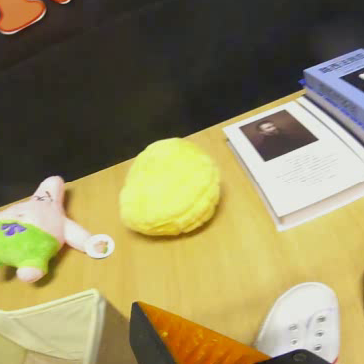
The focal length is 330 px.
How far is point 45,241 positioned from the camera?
45.5cm

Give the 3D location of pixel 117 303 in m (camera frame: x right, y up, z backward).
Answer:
(-0.075, -0.188, -0.411)

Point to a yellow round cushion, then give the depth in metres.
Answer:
(169,187), 0.425 metres

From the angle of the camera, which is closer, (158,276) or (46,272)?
(158,276)

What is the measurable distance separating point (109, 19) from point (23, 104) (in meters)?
0.30

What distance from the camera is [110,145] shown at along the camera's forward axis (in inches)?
30.14

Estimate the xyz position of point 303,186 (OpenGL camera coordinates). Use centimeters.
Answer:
(17.4, -0.7, -43.7)

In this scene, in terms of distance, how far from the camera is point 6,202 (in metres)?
0.82

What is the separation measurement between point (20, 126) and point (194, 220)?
51.5cm

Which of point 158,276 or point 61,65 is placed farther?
point 61,65

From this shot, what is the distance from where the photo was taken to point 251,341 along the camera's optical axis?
321mm

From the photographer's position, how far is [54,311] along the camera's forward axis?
0.779 ft

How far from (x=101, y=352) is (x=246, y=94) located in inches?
26.93

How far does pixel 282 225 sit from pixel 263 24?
1.638 feet

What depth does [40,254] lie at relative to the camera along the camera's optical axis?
44.7 centimetres

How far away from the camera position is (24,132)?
2.313 feet

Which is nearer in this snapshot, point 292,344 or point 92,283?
point 292,344

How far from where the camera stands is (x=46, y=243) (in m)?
0.46

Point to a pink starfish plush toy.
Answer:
(30,228)
